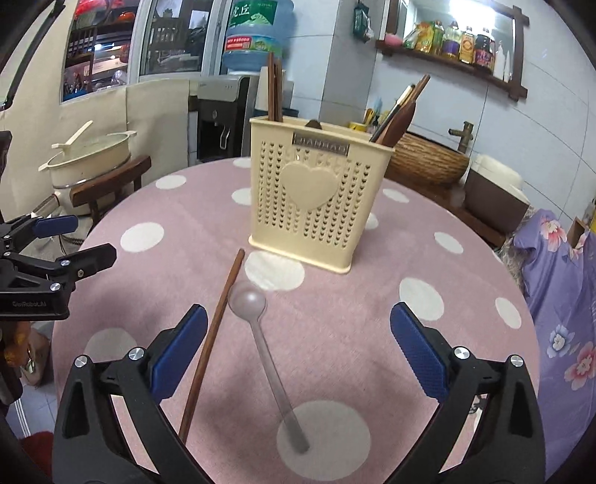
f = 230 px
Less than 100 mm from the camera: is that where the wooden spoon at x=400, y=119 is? Nope
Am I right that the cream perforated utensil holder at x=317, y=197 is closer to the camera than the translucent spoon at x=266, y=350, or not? Nope
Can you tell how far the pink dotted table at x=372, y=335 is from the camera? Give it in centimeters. 20.2 cm
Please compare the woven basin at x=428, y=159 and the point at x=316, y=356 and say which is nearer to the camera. The point at x=316, y=356
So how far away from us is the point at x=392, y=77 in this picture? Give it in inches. 34.0 in
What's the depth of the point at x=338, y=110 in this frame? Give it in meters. 0.880 m
